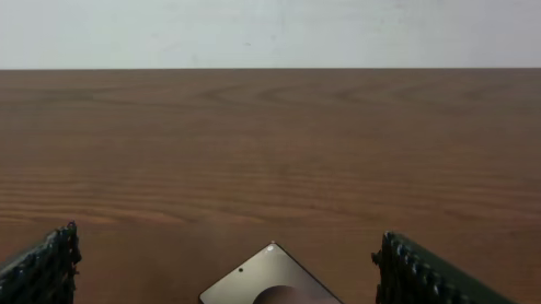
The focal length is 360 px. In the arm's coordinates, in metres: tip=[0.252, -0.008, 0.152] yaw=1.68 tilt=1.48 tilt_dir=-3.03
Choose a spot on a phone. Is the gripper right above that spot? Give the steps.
Phone: at (268, 291)
Going straight down, the gripper lands: below the picture
Error right in the picture: about 0.025 m
Error up in the picture: about 0.092 m
Picture right, in the arm's axes = (cos(yaw), sin(yaw)) = (cos(1.68), sin(1.68)) = (-0.109, 0.994)
Picture up, in the arm's axes = (-sin(yaw), cos(yaw)) = (-0.994, -0.109)
Move = error right * picture right + error up * picture up = 0.025 * (-0.109, 0.994) + 0.092 * (-0.994, -0.109) = (-0.094, 0.015) m
New position = tip + move = (0.252, -0.008) + (-0.094, 0.015) = (0.158, 0.007) m
Distance to move = sqrt((-0.094)^2 + 0.015^2) = 0.095 m
Lined up (within 0.02 m)? 0.095 >= 0.02, so no
